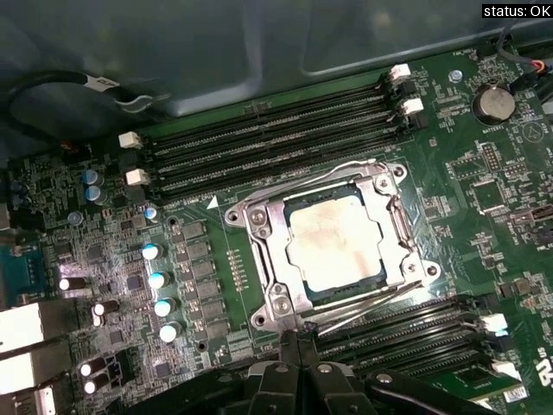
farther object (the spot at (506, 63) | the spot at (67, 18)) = The spot at (506, 63).
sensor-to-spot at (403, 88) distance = 181 millimeters.
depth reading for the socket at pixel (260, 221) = 181 millimeters.
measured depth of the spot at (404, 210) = 188 millimeters.
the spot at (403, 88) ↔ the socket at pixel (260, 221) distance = 103 millimeters.
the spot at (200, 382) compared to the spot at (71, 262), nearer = The spot at (200, 382).
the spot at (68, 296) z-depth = 177 millimeters.
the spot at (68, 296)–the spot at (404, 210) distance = 185 millimeters.
